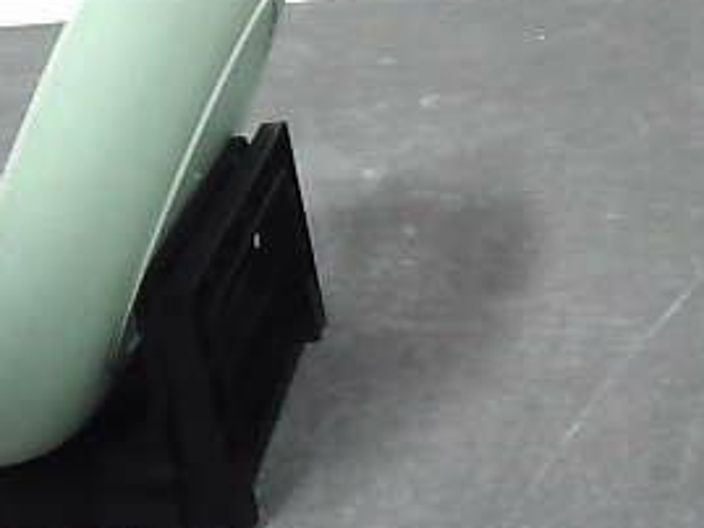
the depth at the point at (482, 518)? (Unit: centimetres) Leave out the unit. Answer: 31.9
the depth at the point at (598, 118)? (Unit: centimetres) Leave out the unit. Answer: 55.2
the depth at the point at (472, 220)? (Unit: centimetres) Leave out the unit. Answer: 48.0
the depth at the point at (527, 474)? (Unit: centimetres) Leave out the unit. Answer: 33.4
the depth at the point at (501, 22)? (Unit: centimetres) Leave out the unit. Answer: 69.4
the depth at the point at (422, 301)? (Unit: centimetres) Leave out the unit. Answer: 42.8
